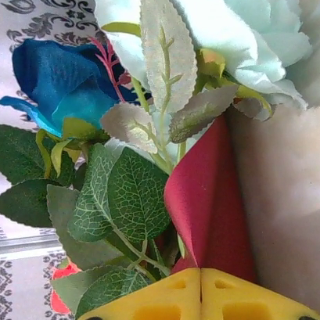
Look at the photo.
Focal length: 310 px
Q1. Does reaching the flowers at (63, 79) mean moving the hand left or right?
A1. It's left for the flowers at (63, 79).

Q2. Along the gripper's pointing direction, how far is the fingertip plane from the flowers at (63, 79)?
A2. Close to 0.070 meters.

